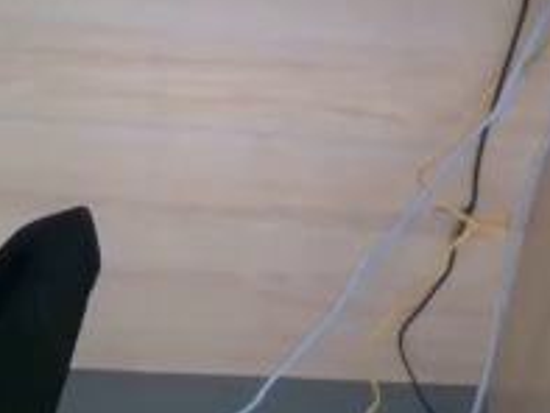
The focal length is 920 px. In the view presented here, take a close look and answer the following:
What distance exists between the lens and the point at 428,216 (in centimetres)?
108.0

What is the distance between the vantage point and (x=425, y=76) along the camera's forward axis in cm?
95.6

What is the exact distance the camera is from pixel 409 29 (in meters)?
0.923

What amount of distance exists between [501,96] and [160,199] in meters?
0.405

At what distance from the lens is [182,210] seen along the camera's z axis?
111.7cm

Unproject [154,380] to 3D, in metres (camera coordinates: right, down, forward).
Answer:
(-0.155, 0.241, 1.308)

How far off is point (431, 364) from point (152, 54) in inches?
22.27

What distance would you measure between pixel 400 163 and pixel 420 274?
175 mm

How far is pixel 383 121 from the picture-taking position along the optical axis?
3.274ft

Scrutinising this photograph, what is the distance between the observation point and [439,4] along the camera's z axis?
89.9 cm

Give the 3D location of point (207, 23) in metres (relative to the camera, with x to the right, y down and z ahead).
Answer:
(-0.058, -0.175, 0.947)

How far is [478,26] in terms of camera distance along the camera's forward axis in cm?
91.0

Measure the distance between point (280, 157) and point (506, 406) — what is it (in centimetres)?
40.3

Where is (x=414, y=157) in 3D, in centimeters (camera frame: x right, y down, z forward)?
(15.8, -5.1, 102.6)

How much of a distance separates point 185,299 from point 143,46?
0.375 m

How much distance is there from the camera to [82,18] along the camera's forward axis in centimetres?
95.9

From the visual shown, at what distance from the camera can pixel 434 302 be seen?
3.854 ft
